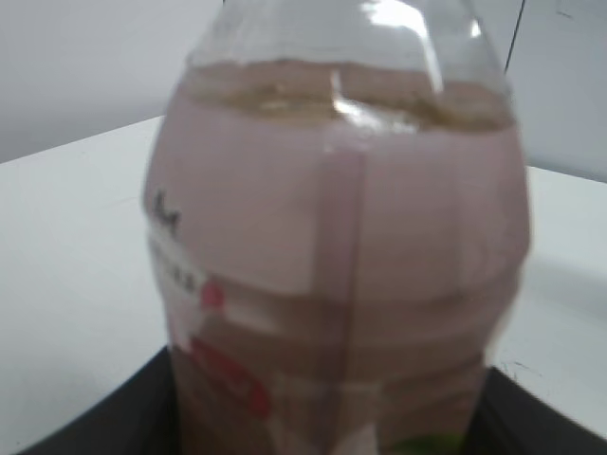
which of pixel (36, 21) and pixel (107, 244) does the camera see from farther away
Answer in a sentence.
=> As for pixel (36, 21) and pixel (107, 244), the farther away is pixel (36, 21).
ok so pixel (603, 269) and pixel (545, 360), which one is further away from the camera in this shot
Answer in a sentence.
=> Comparing pixel (603, 269) with pixel (545, 360), the object at greater depth is pixel (603, 269).
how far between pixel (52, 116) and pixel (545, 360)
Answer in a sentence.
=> The distance separating pixel (52, 116) and pixel (545, 360) is roughly 51.6 centimetres.
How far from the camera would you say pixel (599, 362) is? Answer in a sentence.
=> By my estimate, pixel (599, 362) is 25.1 centimetres from the camera.
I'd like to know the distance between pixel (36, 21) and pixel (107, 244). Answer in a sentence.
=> Pixel (36, 21) and pixel (107, 244) are 28.4 centimetres apart.
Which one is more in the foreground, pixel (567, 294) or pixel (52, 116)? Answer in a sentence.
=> Of pixel (567, 294) and pixel (52, 116), the lower depth value goes to pixel (567, 294).
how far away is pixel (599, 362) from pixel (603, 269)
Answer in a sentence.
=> The distance from pixel (603, 269) to pixel (599, 362) is 10.1 centimetres.
